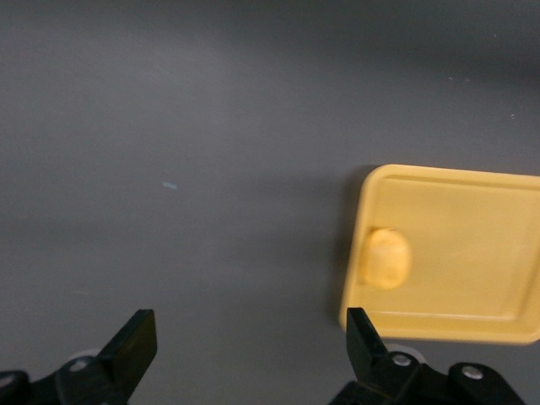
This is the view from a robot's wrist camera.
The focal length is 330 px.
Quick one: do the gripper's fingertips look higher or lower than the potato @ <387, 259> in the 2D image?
lower
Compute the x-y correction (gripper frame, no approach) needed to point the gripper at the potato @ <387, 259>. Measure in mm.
right 166 millimetres, then down 35 millimetres
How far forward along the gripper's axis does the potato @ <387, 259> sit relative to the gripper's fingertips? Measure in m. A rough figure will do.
about 0.28 metres
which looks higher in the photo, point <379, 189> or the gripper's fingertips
point <379, 189>
